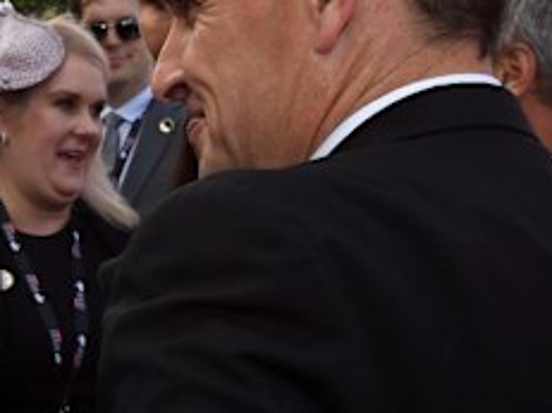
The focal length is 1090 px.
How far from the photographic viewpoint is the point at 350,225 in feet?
3.61

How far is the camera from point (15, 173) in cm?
335

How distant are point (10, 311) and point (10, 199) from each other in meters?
0.45

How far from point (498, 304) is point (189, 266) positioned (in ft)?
1.02

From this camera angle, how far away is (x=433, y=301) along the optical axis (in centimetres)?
111

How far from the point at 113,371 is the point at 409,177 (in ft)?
1.21

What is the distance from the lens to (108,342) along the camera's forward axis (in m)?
1.11

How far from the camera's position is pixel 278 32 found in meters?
1.30

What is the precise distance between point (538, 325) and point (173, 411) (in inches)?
15.5

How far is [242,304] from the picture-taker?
104cm

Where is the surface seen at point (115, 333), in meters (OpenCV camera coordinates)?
(-0.16, 0.13, 1.10)

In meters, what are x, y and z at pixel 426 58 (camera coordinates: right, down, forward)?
(0.17, -0.17, 1.30)

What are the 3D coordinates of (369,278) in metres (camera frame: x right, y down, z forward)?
(0.09, 0.07, 1.07)

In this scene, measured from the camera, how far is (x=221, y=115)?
53.0 inches

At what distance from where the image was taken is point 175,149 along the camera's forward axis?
4.24m

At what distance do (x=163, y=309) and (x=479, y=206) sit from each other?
13.9 inches

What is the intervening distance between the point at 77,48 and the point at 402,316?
109 inches

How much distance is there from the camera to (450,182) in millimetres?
1186
